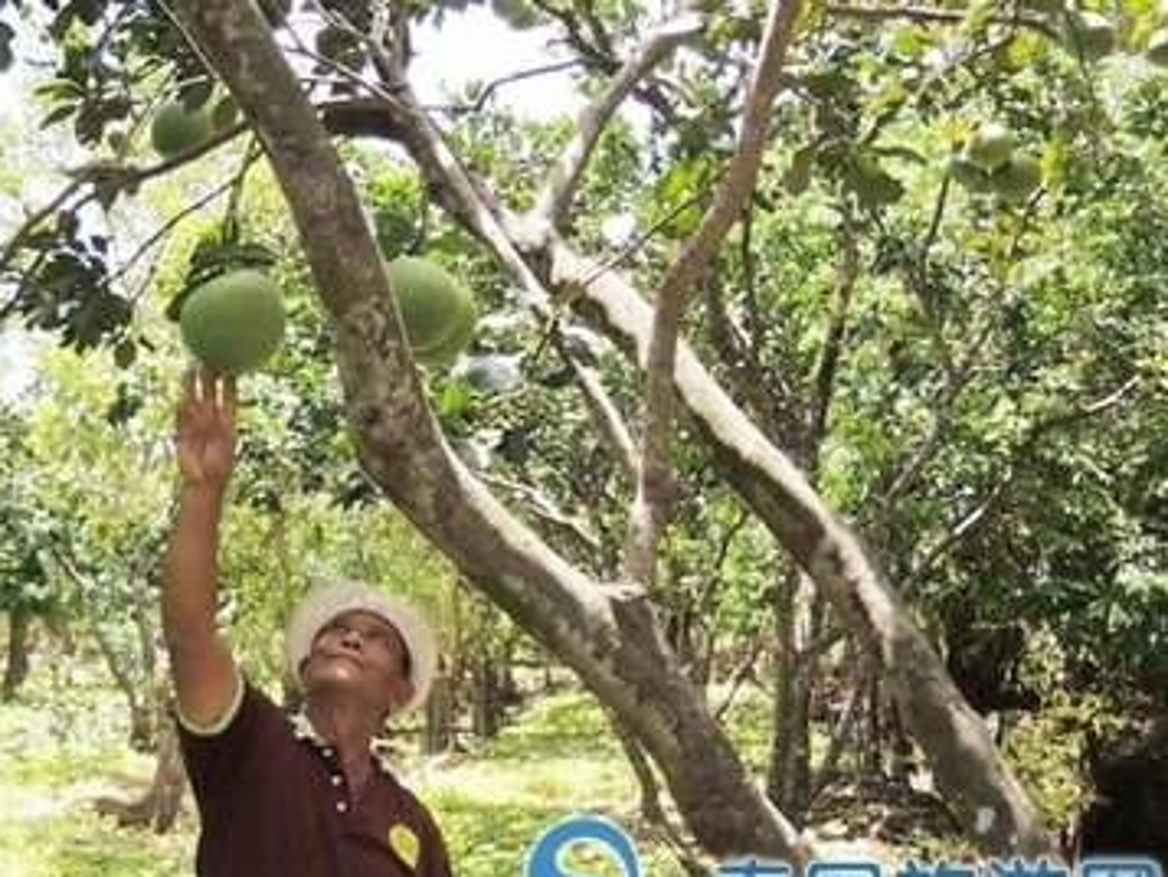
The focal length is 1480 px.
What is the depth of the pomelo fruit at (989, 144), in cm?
246.3
